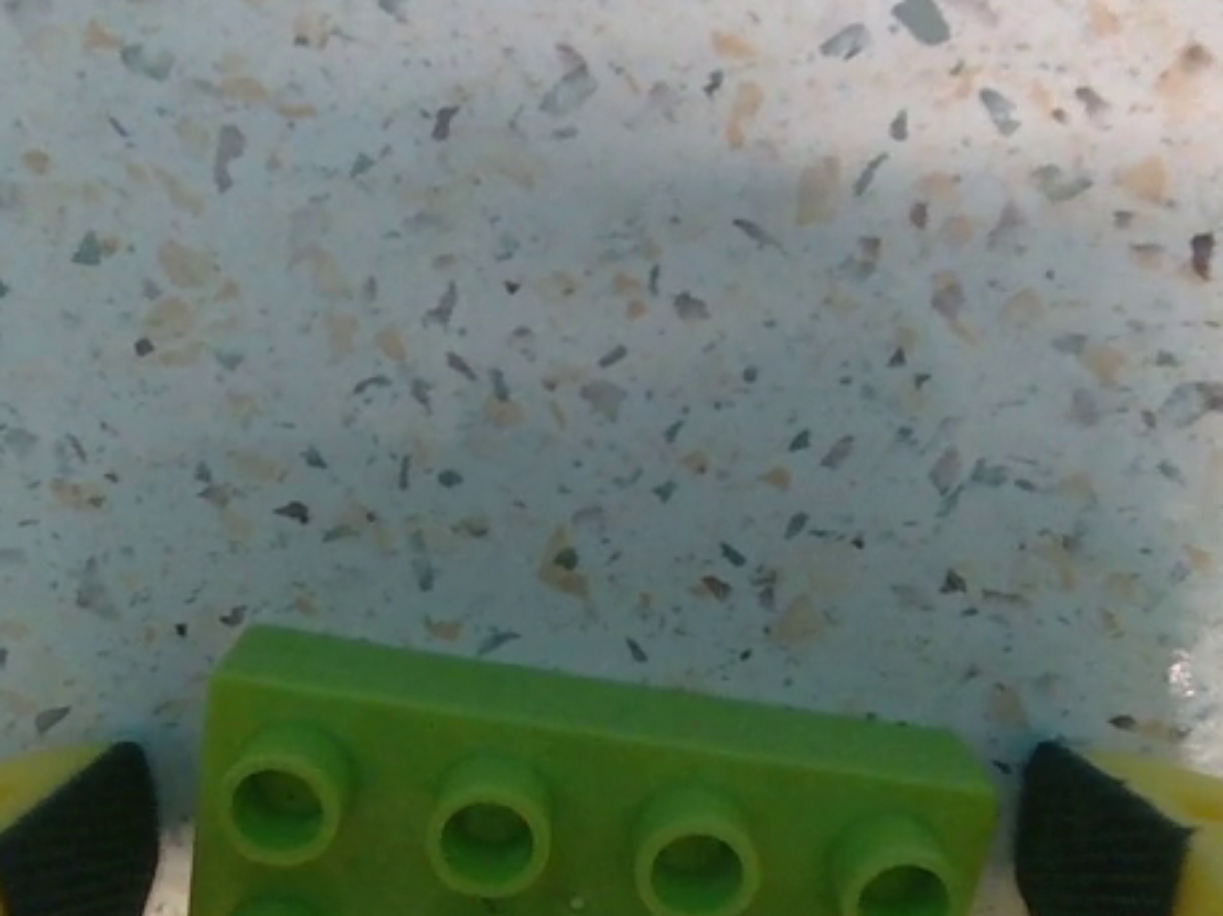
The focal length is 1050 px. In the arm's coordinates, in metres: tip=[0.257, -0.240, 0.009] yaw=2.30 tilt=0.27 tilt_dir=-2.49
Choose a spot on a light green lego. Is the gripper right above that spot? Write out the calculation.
Light green lego: pixel (590, 775)
Spot straight below the gripper: (586, 802)
Offset right in the image ≈ 0.000 m
Offset up in the image ≈ 0.008 m
Image right, in the arm's axes = (cos(yaw), sin(yaw)) = (cos(2.30), sin(2.30)) = (-0.666, 0.746)
Image up, in the arm's axes = (-sin(yaw), cos(yaw)) = (-0.746, -0.666)
Move = offset right × image right + offset up × image up = 0.000 × (-0.666, 0.746) + 0.008 × (-0.746, -0.666) = (-0.006, -0.005) m
New position = tip + move = (0.257, -0.240) + (-0.006, -0.005) = (0.251, -0.245) m
Distance to move = √((-0.006)² + (-0.005)²) = 0.008 m
Lined up (within 0.02 m)? 0.008 < 0.02, so yes
